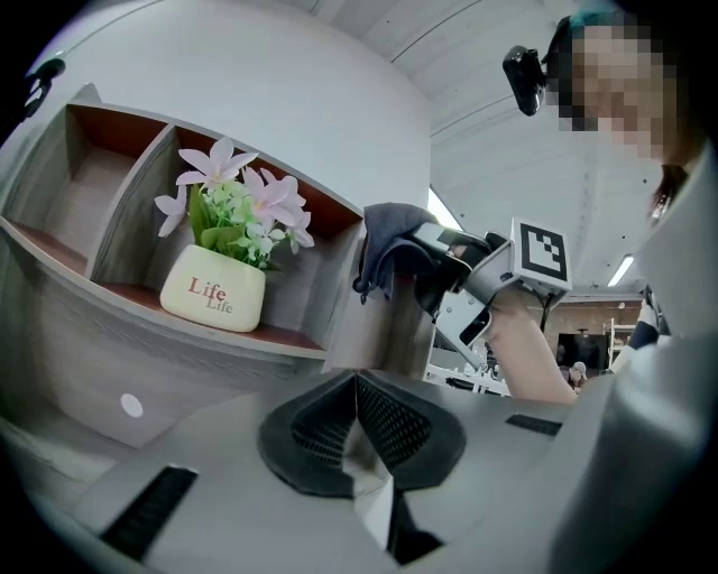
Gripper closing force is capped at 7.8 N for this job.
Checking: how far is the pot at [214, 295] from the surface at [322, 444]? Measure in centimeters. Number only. 17
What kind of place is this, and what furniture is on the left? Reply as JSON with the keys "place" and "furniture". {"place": "indoor room", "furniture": "shelf with open compartments"}
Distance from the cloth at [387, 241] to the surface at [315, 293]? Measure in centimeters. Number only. 17
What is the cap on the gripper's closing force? 7.8 N
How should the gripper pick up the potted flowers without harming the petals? Hold the pot, not the blooms.
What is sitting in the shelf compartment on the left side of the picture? It is a cream pot of pink and white artificial-looking flowers.
